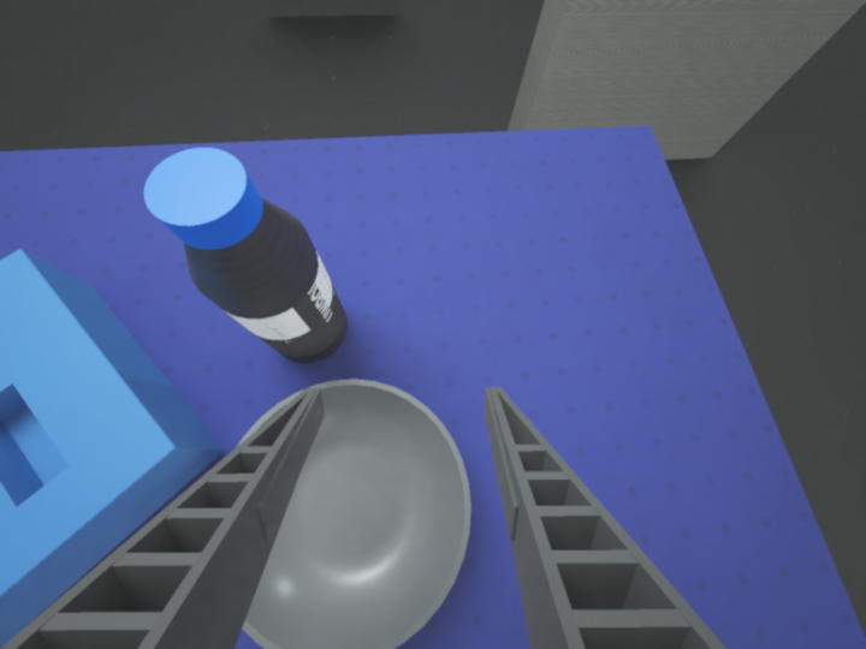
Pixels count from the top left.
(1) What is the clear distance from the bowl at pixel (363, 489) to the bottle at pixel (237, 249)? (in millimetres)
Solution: 22 mm
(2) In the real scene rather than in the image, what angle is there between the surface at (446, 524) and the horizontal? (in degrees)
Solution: 51 degrees
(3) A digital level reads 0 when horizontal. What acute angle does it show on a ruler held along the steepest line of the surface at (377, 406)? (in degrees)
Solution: 49 degrees
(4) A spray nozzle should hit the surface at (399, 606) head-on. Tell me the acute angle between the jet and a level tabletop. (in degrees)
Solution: 38 degrees
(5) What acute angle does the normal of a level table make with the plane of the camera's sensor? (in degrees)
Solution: 70 degrees
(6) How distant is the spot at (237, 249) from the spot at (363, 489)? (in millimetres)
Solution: 142 mm
